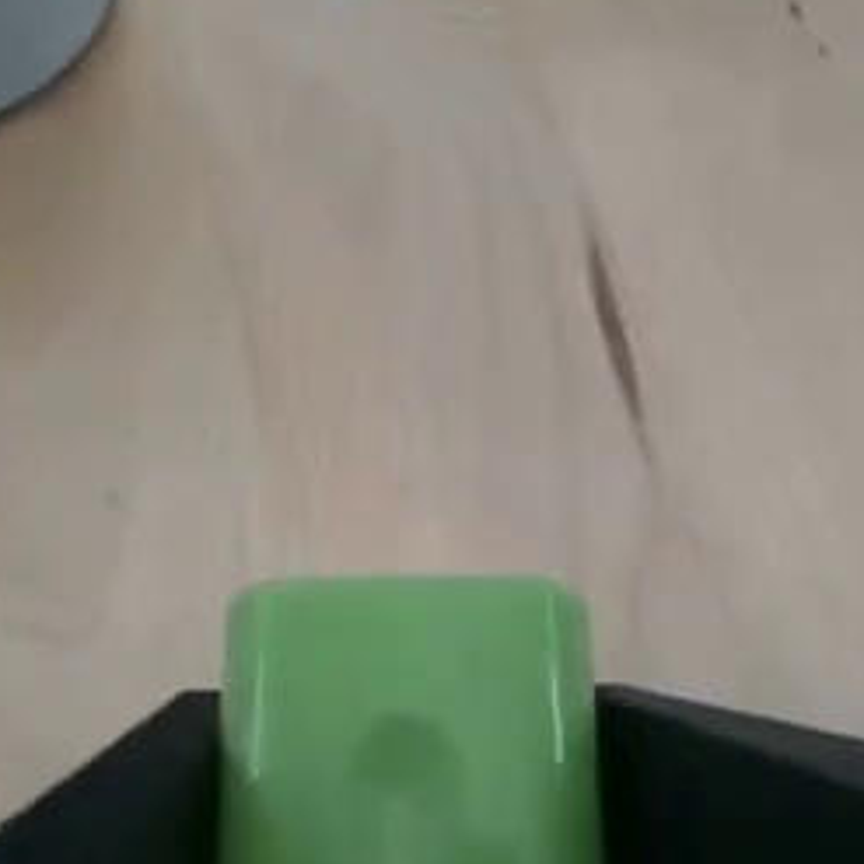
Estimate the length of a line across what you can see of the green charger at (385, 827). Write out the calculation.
True span ≈ 3.1 cm
Edges: (222, 827), (599, 827)
Apparent span = 599 - 222 = 377 px
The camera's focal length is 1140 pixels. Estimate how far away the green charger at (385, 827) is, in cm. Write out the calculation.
Distance from the camera = focal length × true span / apparent span = 1140 × 3.1 / 377 = 9.4 cm
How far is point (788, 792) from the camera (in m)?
0.074
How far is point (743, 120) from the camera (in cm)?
14.2
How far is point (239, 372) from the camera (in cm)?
14.0
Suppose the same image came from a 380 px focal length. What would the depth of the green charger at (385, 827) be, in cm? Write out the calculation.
Distance from the camera = focal length × true span / apparent span = 380 × 3.1 / 377 = 3.1 cm
